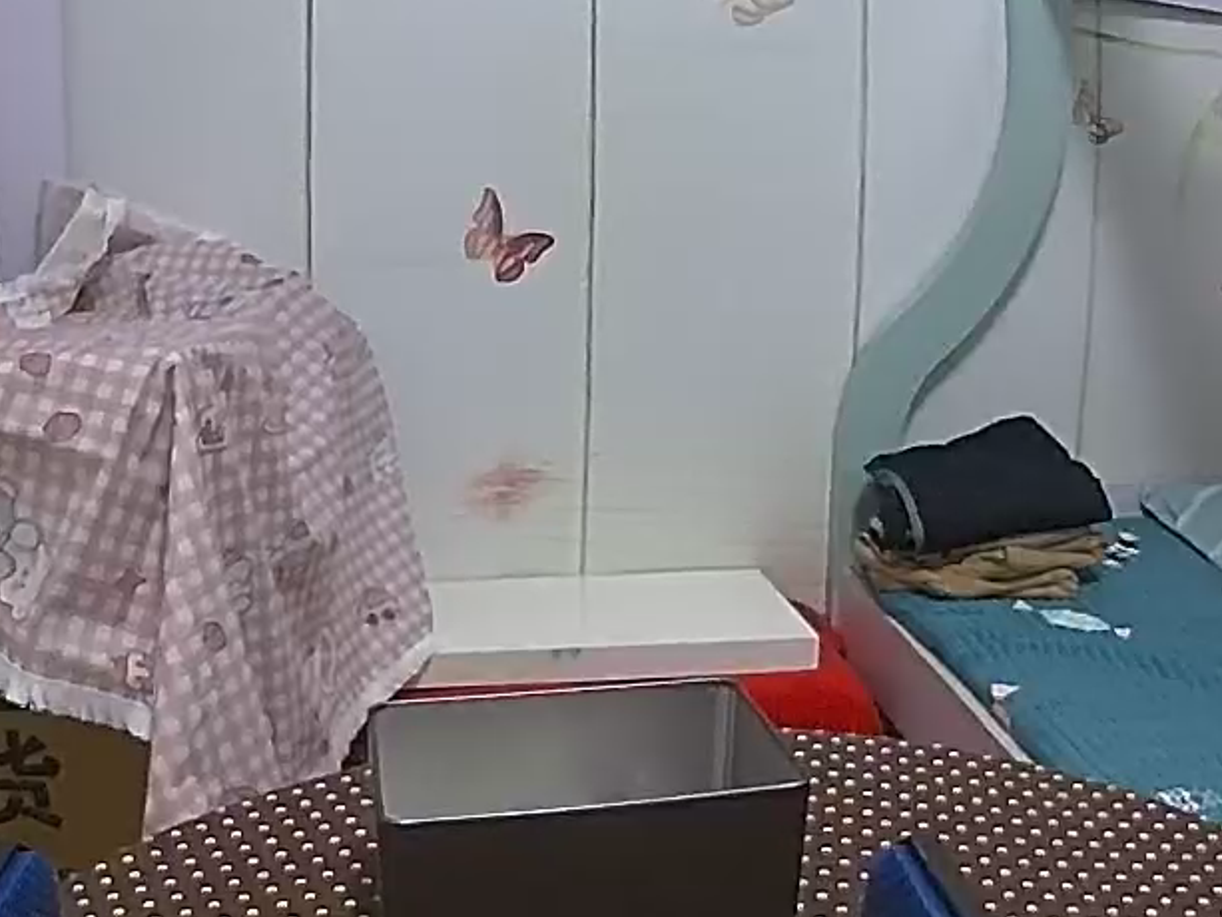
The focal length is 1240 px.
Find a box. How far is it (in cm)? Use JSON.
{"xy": [559, 836], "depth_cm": 38.7}
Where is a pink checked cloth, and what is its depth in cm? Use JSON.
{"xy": [116, 485], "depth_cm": 99.8}
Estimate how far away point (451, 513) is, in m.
1.850
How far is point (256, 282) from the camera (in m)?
1.512
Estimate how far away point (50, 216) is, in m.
1.625
